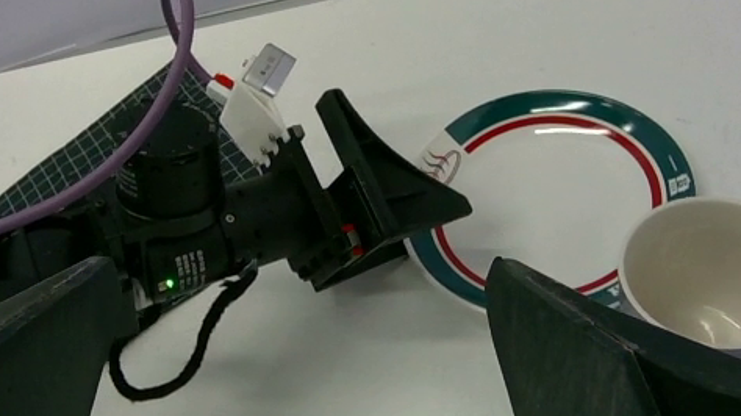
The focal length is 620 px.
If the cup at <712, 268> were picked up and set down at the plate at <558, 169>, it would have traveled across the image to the left.
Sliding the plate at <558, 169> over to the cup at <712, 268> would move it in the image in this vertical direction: down.
